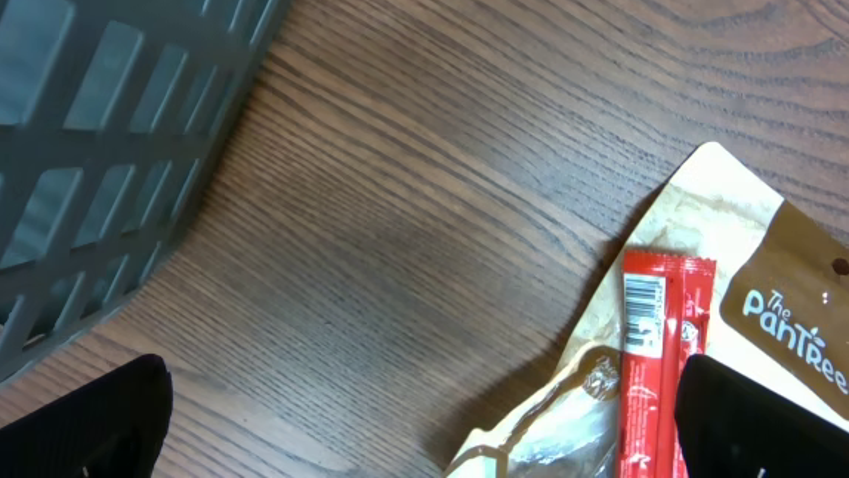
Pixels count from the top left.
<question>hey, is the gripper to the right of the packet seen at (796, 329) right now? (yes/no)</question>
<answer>No.</answer>
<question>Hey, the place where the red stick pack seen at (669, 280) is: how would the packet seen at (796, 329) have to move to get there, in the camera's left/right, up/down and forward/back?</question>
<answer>0.055 m to the left, then 0.021 m up, then 0.003 m back.</answer>
